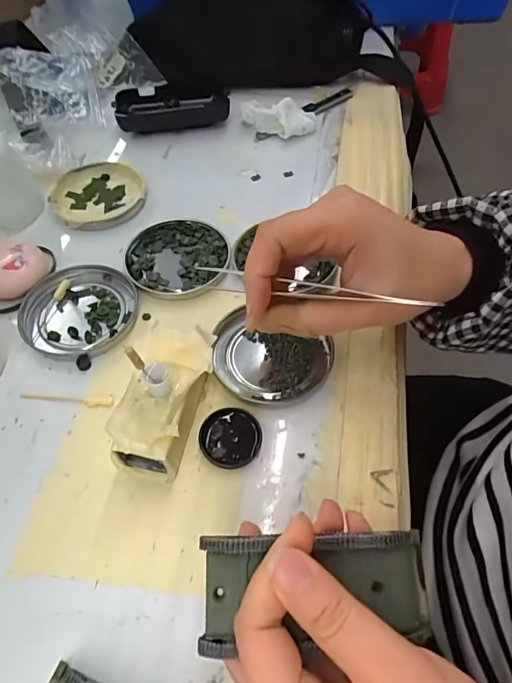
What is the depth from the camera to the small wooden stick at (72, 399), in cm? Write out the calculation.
Edge pixels: (22, 398), (113, 402)
True size across the view ~ 5.7 cm
Apparent size = sqrt((113 - 22)**2 + (402 - 398)**2) = 91 px
Focal length ~ 450 px
Depth = focal length * true size / apparent size = 450 * 5.7 / 91 = 28.2 cm
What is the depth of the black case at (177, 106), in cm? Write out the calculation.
Edge pixels: (114, 113), (229, 102)
True size across the view ~ 11.7 cm
Apparent size = sqrt((229 - 114)**2 + (113 - 102)**2) = 116 px
Depth = focal length * true size / apparent size = 450 * 11.7 / 116 = 45.4 cm
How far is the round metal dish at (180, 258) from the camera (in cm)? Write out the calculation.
Edge pixels: (124, 259), (229, 259)
True size across the view ~ 8.1 cm
Apparent size = 229 - 124 = 105 px
Depth = focal length * true size / apparent size = 450 * 8.1 / 105 = 34.7 cm
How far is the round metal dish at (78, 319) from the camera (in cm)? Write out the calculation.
Edge pixels: (17, 313), (138, 313)
True size across the view ~ 8.5 cm
Apparent size = 138 - 17 = 121 px
Depth = focal length * true size / apparent size = 450 * 8.5 / 121 = 31.6 cm
